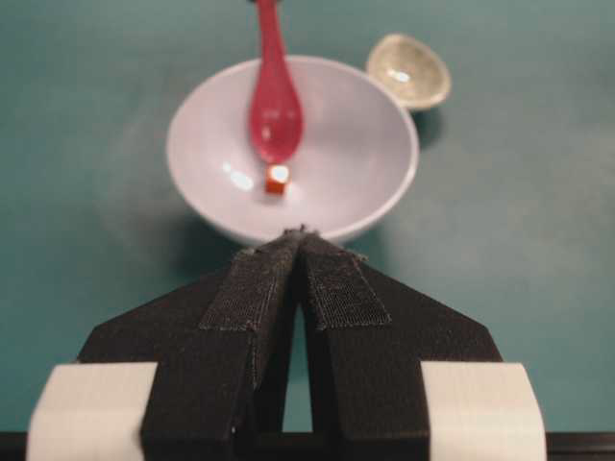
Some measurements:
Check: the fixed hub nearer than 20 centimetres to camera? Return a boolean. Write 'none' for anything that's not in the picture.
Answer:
none
At which pixel can you see the red block, and how far away, in cm? Write 'none' for anything that's not in the picture.
Answer:
(277,179), 38.3 centimetres
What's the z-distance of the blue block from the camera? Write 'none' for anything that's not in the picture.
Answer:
none
